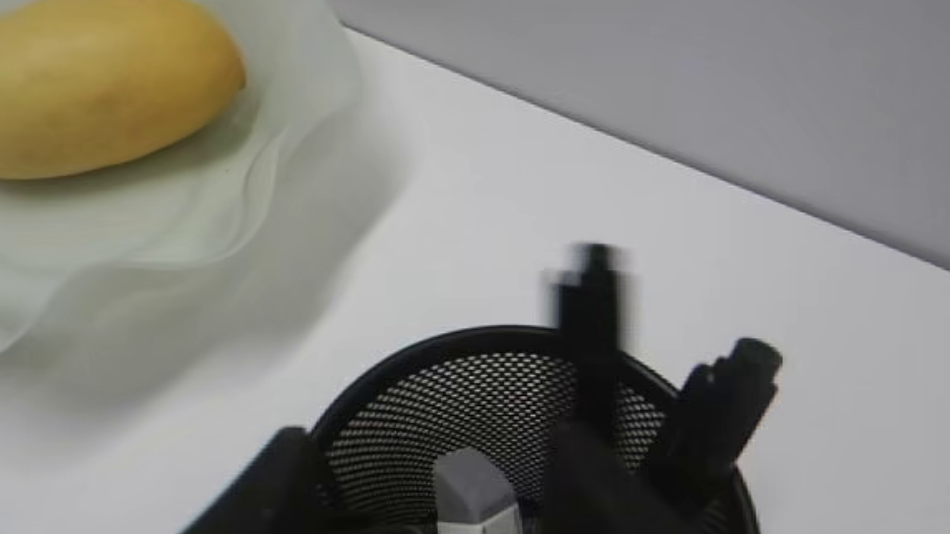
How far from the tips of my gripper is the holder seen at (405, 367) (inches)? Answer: 1.8 inches
